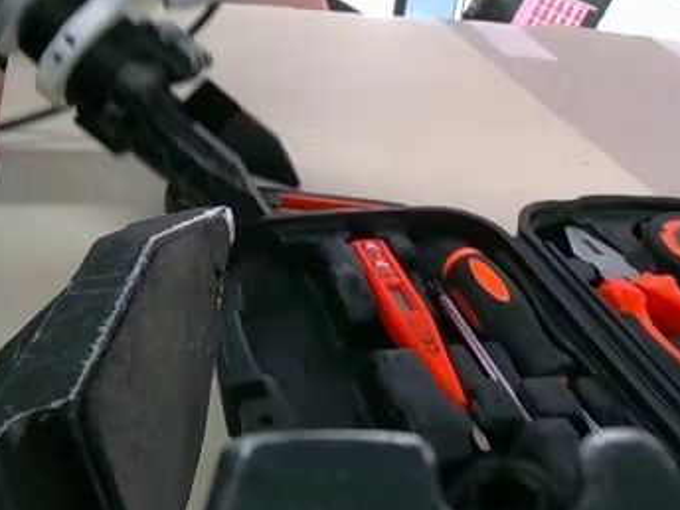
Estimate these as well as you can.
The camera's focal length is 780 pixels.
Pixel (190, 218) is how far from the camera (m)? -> roughly 0.094 meters
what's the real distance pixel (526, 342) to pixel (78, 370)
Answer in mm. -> roughly 255 millimeters
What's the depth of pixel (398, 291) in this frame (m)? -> roughly 0.327 meters
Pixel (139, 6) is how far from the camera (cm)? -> roughly 36.6 centimeters
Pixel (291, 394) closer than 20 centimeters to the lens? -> no
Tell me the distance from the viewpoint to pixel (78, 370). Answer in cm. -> roughly 6.4 centimeters
